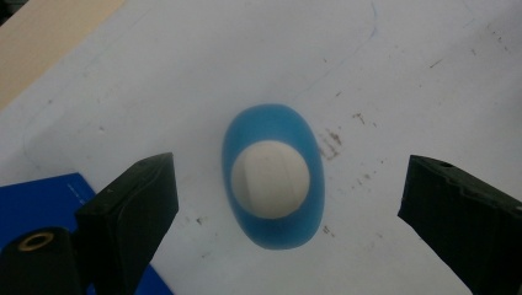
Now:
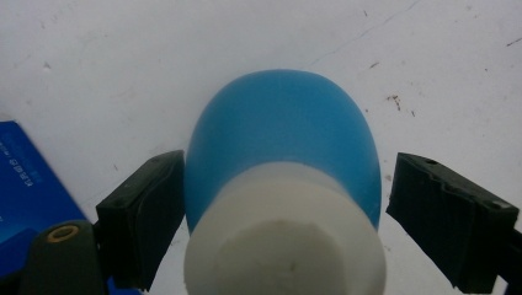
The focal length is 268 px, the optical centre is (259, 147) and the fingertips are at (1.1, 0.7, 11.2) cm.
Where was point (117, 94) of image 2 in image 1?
[153, 142]
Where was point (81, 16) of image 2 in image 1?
[125, 91]
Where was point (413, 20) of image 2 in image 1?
[359, 60]
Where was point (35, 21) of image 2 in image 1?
[93, 98]
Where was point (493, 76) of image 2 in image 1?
[426, 90]
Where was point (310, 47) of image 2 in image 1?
[290, 88]
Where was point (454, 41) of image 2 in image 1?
[392, 69]
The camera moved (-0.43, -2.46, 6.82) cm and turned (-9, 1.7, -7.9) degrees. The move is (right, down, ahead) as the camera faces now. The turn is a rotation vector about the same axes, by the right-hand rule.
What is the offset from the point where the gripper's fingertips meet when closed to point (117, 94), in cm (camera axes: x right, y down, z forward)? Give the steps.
Same point in image 1: (153, 142)
Lens distortion: small
Without the rotation = (153, 142) rotated by (9, -1.7, 7.9) degrees = (146, 84)
Parallax in x = 146 − 117 = 29 px
Pixels from centre = 146 − 259 = -113 px
Depth = (focal length × move right − pixels from centre × move ahead) / parallax = (268 × (-0.43) − (-113) × 6.82) / 29 = (-115.24 − (-770.66)) / 29 = 655.42 / 29 = 22.6 cm
Right of the camera = (x − centre x) × depth / focal length = (117 − 259) × 22.6 / 268 = -12.0 cm
Down from the camera = (y − centre y) × depth / focal length = (94 − 147) × 22.6 / 268 = -4.5 cm
From the fingertips = (right, down, depth) − fingertips = (-12.0, -4.5, 22.6) − (1.1, 0.7, 11.2) = (-13.1, -5.2, 11.4) cm
If I closed now, would that point be between the fingertips? no
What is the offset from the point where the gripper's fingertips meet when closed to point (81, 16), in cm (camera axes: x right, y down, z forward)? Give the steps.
Same point in image 1: (125, 91)
Lens distortion: small
Without the rotation = (125, 91) rotated by (9, -1.7, 7.9) degrees = (120, 24)
Parallax in x = 120 − 81 = 39 px
Pixels from centre = 120 − 259 = -139 px
Depth = (focal length × move right − pixels from centre × move ahead) / parallax = (268 × (-0.43) − (-139) × 6.82) / 39 = (-115.24 − (-947.98)) / 39 = 832.74 / 39 = 21.4 cm
Right of the camera ≈ -14.4 cm
Down from the camera ≈ -10.6 cm
From the fingertips = (right, down, depth) − fingertips = (-14.4, -10.6, 21.4) − (1.1, 0.7, 11.2) = (-15.5, -11.3, 10.2) cm
If I closed now, would that point be between the fingertips? no
